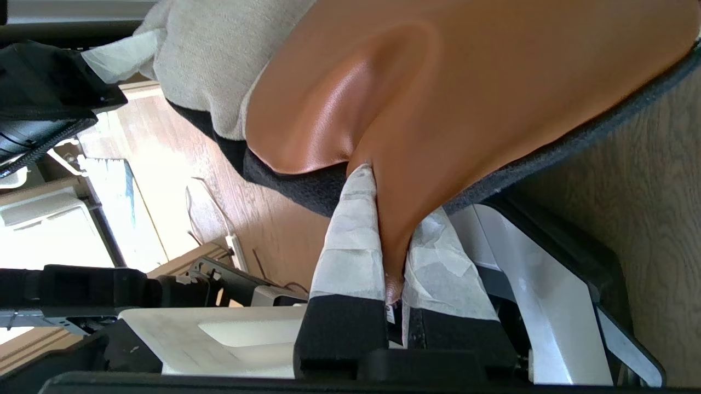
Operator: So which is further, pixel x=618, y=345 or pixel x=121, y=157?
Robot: Pixel x=121, y=157.
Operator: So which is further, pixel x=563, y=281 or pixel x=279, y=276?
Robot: Pixel x=279, y=276.
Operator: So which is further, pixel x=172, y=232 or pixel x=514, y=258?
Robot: Pixel x=172, y=232.
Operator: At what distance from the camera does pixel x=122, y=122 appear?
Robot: 1.88m.
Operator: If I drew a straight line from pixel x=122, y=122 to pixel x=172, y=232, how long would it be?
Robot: 0.65m.
